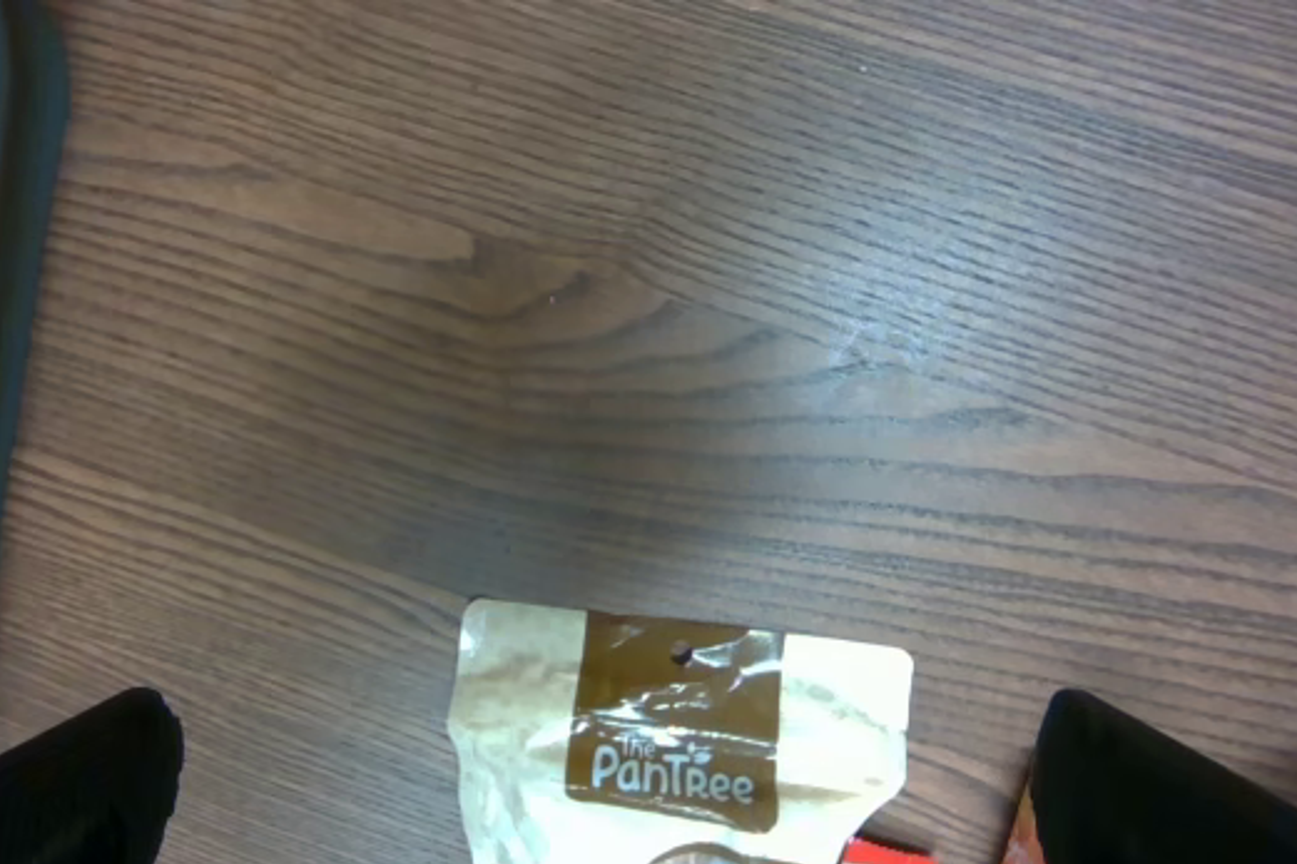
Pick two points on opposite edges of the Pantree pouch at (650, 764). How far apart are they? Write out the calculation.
Actual size ≈ 15.3 cm
Opposite edges: (456, 744), (896, 791)
Size in the image = √((896 − 456)² + (791 − 744)²) = 443 px
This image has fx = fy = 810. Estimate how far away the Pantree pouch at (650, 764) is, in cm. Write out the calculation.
Depth = focal length × actual size / size in the image = 810 × 15.3 / 443 = 28.0 cm
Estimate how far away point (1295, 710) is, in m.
0.27
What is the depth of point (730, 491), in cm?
27.4
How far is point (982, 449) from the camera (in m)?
0.26
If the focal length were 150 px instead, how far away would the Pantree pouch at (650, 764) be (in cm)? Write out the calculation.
Depth = focal length × actual size / size in the image = 150 × 15.3 / 443 = 5.2 cm
